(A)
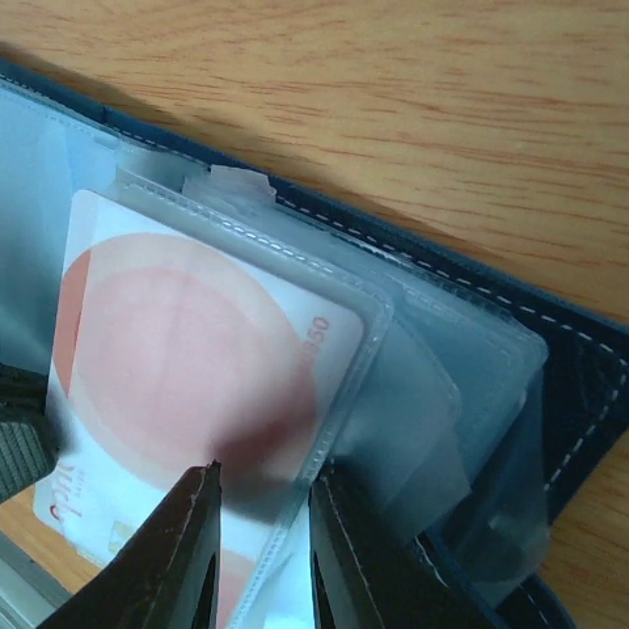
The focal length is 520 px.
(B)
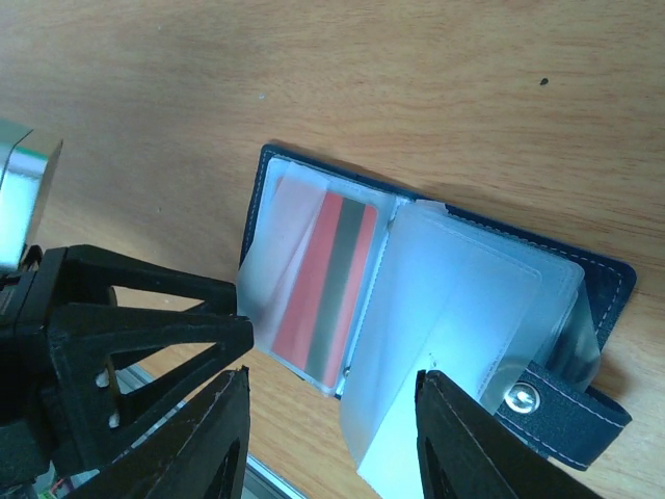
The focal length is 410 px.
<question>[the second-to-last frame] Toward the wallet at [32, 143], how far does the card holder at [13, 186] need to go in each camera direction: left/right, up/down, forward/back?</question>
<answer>8 millimetres to the right, 8 millimetres up, 9 millimetres back</answer>
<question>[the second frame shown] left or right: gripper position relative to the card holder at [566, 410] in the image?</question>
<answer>left</answer>
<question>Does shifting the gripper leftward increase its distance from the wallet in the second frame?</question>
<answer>yep</answer>
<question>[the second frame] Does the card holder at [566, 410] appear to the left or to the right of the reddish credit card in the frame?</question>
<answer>right</answer>
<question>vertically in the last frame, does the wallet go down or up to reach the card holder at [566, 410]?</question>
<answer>down</answer>
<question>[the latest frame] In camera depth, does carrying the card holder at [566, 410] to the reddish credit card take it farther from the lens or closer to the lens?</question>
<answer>farther</answer>
